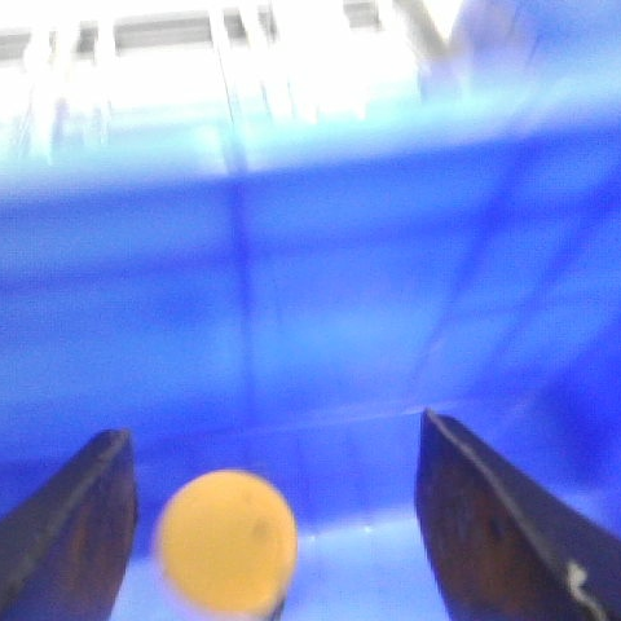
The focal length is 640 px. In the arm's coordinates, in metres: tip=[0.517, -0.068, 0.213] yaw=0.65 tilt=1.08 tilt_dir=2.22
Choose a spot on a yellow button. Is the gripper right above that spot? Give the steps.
Yellow button: pixel (228, 533)
Where the gripper would land: (278, 600)
Offset right in the image ≈ -0.014 m
Offset up in the image ≈ 0.017 m
Image right, in the arm's axes = (cos(yaw), sin(yaw)) = (cos(0.65), sin(0.65)) = (0.796, 0.605)
Image up, in the arm's axes = (-sin(yaw), cos(yaw)) = (-0.605, 0.796)
Move = offset right * image right + offset up * image up = -0.014 * (0.796, 0.605) + 0.017 * (-0.605, 0.796) = (-0.021, 0.005) m
Target = tip + move = (0.517, -0.068) + (-0.021, 0.005) = (0.496, -0.063) m
Length of the move = sqrt((-0.021)^2 + 0.005^2) = 0.022 m
Lined up (within 0.02 m)? 0.022 >= 0.02, so no
